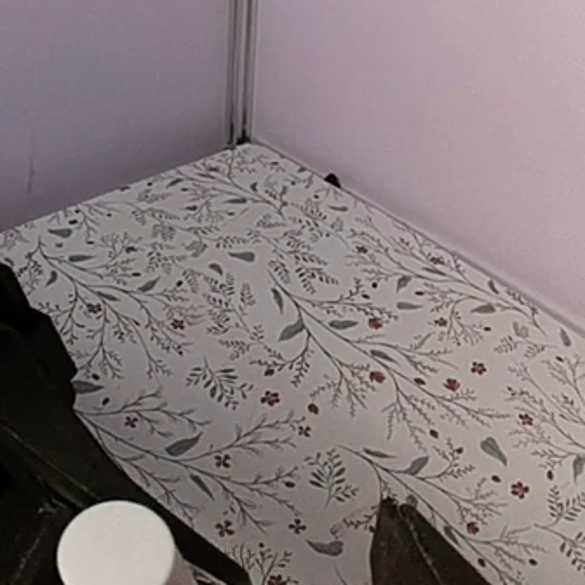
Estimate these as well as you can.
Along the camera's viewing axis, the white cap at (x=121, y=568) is 2.6 inches out.
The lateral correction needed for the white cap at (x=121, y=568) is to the left.
